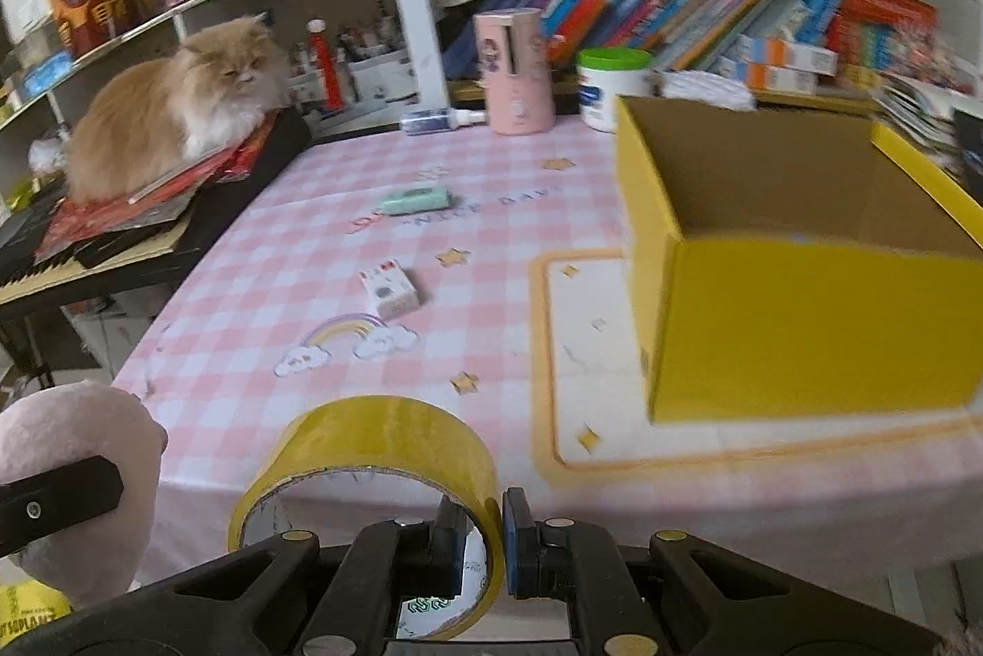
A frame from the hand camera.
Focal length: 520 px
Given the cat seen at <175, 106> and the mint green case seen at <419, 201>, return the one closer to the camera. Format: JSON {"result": "mint green case"}
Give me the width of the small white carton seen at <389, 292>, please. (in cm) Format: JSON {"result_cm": 3.3}
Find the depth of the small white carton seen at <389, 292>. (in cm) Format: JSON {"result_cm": 36.9}
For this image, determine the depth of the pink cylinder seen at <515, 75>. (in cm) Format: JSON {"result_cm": 54.4}
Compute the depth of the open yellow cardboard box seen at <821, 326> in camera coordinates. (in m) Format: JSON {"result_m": 0.205}
